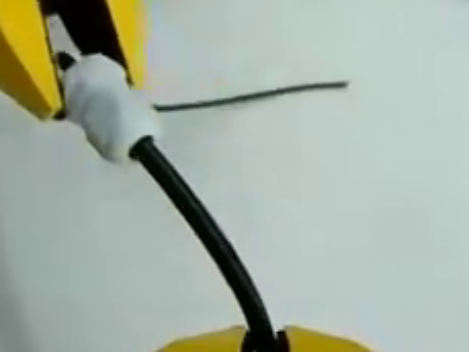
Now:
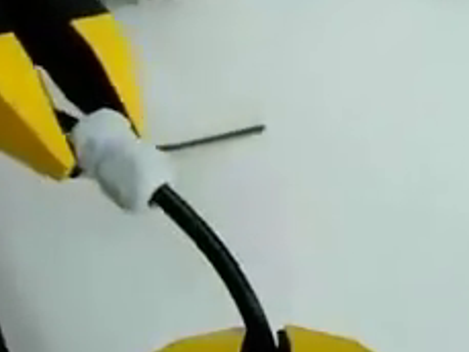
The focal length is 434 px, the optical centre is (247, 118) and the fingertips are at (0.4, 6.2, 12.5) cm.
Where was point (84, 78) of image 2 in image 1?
[91, 22]
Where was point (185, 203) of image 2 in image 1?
[170, 165]
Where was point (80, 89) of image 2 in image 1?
[85, 32]
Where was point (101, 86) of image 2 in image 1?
[105, 33]
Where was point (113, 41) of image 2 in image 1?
out of view
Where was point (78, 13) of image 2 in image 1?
out of view
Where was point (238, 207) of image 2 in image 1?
[225, 176]
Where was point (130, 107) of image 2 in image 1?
[130, 59]
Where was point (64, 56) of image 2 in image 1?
out of view
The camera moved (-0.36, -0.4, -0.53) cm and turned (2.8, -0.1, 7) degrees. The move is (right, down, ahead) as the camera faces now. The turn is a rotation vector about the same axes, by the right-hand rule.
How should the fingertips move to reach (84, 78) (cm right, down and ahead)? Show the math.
Match in image 1: (91, 22)
Lens distortion: too large to triangulate
Depth ~ 13.5 cm
Right of the camera ~ -5.3 cm
Down from the camera ~ -1.3 cm
Offset = (right, down, depth) - fingertips = (-5.3, -1.3, 13.5) - (0.4, 6.2, 12.5) = (-5.7, -7.5, 1.0) cm
Is that point where the fingertips would close? no
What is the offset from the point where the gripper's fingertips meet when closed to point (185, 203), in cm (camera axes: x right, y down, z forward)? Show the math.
Match in image 1: (170, 165)
Lens distortion: small
Without the rotation = (170, 165) rotated by (-2.8, 0.1, -7) degrees = (178, 196)
Shift in x = 178 - 185 = -7 px, too small to triangulate
Depth ~ 11.1 cm
Right of the camera = (x - centre x) * depth / focal length = (185 - 247) * 11.1 / 434 = -1.6 cm
Down from the camera = (y - centre y) * depth / focal length = (203 - 118) * 11.1 / 434 = 2.2 cm
Offset = (right, down, depth) - fingertips = (-1.6, 2.2, 11.1) - (0.4, 6.2, 12.5) = (-2.0, -4.0, -1.4) cm
Is that point where the fingertips would close? no
